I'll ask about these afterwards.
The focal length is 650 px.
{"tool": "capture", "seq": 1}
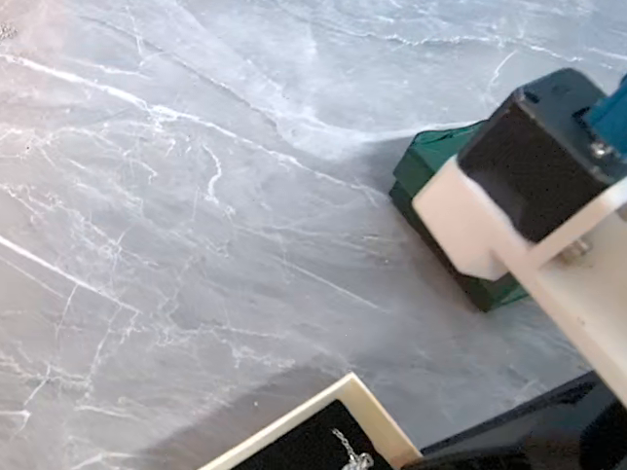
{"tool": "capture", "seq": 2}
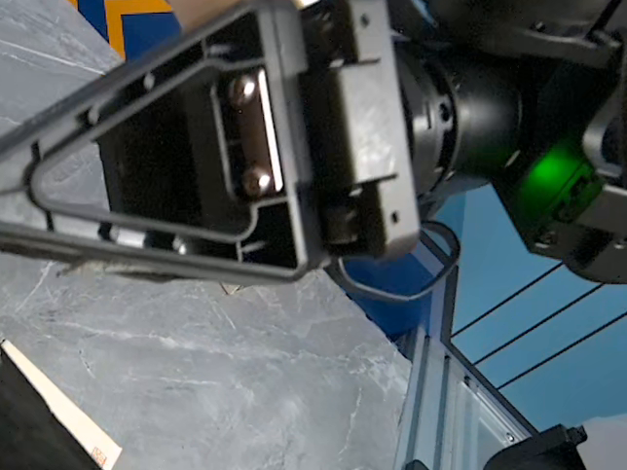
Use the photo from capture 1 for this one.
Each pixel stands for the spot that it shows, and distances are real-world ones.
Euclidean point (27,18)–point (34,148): 113 mm.
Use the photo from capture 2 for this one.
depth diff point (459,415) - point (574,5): 519 mm.
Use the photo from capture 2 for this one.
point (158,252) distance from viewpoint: 153 mm.
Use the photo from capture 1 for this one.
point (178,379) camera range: 285 mm.
